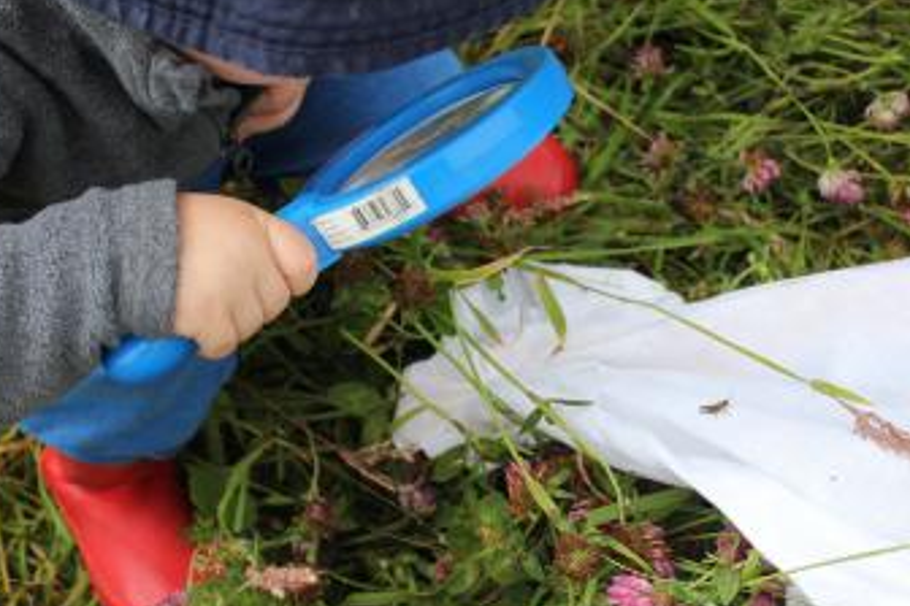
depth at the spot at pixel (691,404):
93cm.
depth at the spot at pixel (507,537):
92cm.
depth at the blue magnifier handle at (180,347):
85cm.
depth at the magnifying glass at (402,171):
89cm.
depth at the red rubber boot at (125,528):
102cm.
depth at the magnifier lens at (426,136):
94cm.
